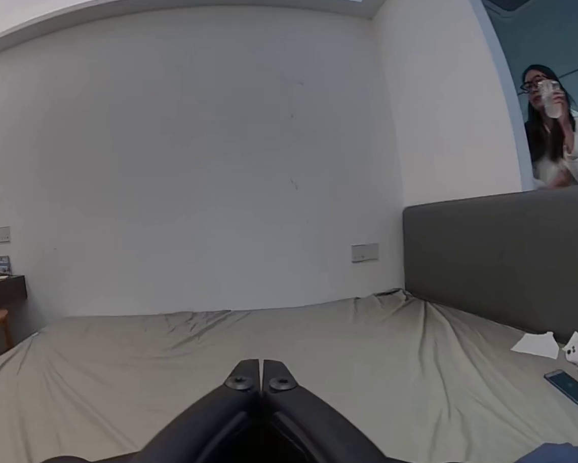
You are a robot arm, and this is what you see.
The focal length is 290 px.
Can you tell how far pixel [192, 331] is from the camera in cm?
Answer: 114 cm
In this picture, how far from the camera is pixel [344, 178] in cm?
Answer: 159 cm
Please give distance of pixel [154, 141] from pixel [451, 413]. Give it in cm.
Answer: 163 cm
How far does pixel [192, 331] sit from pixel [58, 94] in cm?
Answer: 157 cm
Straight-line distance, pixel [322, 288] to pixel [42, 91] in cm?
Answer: 208 cm
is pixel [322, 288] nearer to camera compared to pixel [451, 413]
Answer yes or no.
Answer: no
